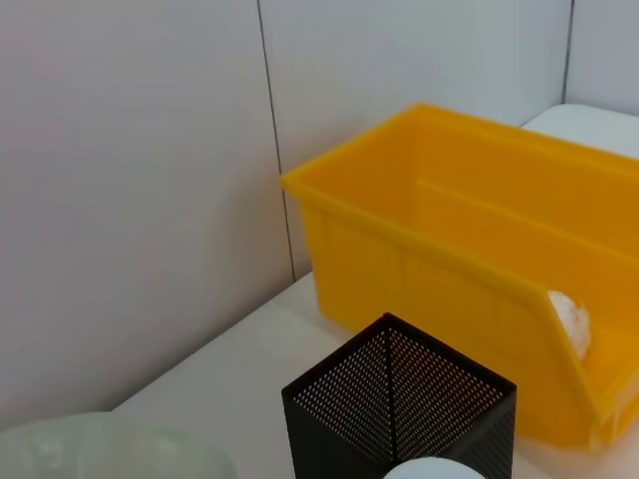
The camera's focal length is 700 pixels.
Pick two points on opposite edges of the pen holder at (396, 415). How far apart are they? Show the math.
Real span ≈ 9.7 cm
Opposite edges: (281, 396), (515, 396)
Span in the image = 515 - 281 = 234 px
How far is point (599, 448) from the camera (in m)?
0.355
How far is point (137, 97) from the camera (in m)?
0.413
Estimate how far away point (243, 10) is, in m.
0.447
